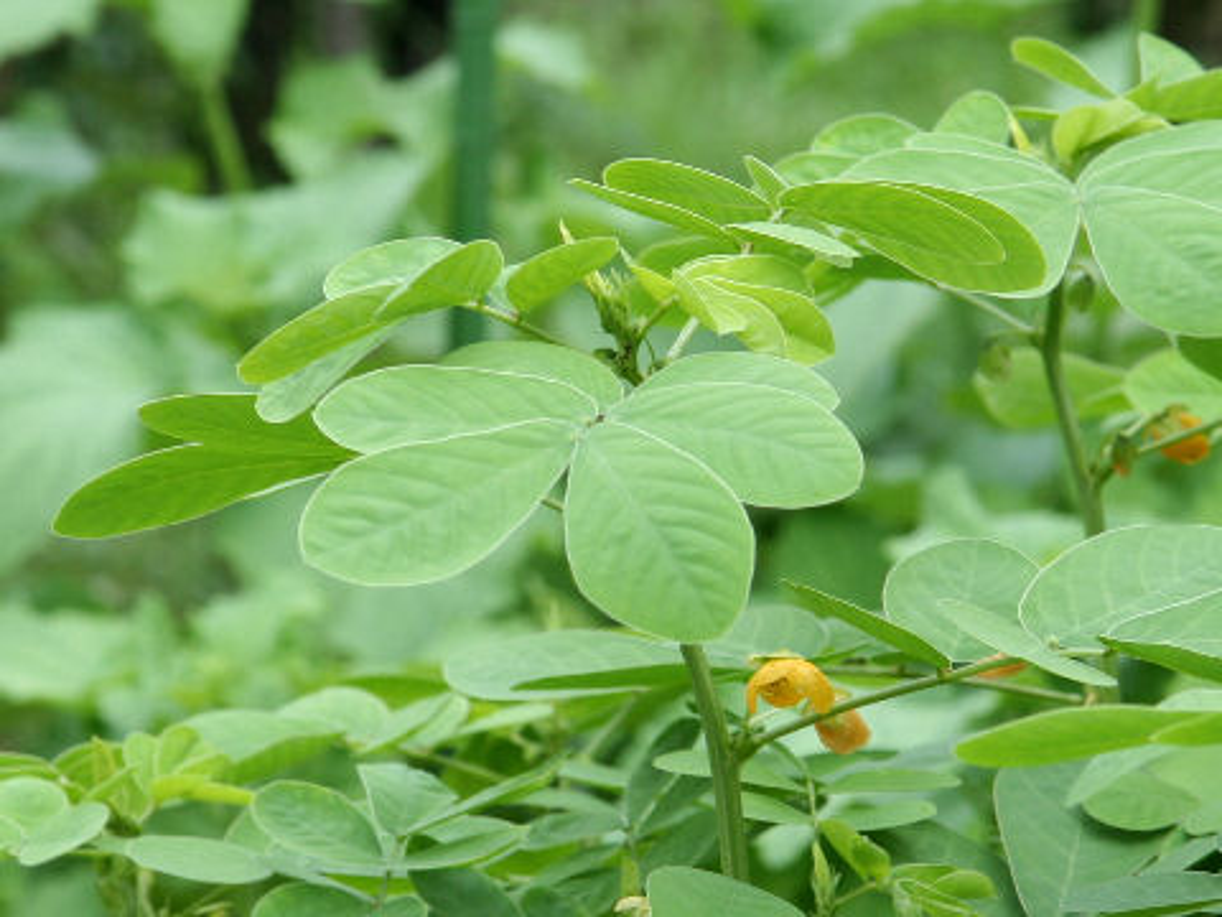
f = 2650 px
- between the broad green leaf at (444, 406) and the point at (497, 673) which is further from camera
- The point at (497, 673).
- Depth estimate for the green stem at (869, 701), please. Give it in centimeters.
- 33.7 centimeters.
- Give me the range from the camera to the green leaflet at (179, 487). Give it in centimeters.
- 35.2 centimeters.
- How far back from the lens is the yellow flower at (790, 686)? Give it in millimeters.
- 344 millimeters.
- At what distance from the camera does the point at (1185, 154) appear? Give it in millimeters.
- 351 millimeters.
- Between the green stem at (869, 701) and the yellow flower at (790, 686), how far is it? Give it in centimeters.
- 1.2 centimeters.
